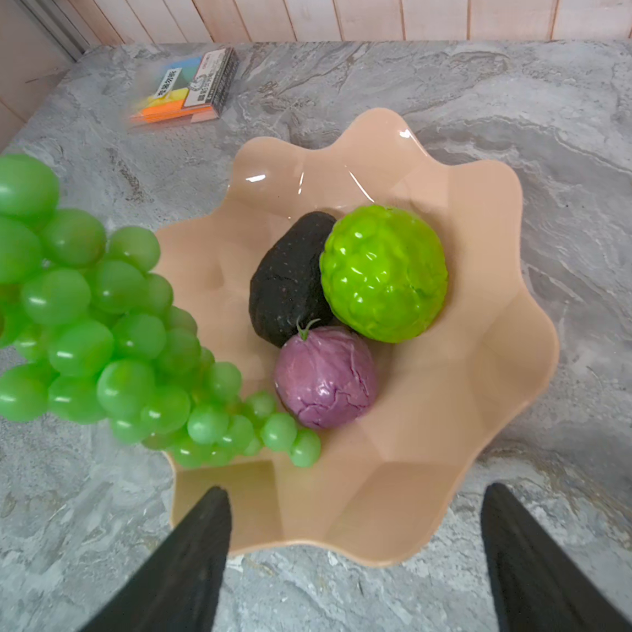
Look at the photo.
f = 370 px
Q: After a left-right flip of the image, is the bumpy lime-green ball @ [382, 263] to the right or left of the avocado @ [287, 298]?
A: Left.
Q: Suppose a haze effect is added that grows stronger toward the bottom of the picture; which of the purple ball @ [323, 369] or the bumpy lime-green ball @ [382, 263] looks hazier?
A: The purple ball.
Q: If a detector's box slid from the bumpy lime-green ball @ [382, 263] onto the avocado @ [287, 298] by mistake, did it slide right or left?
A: Left.
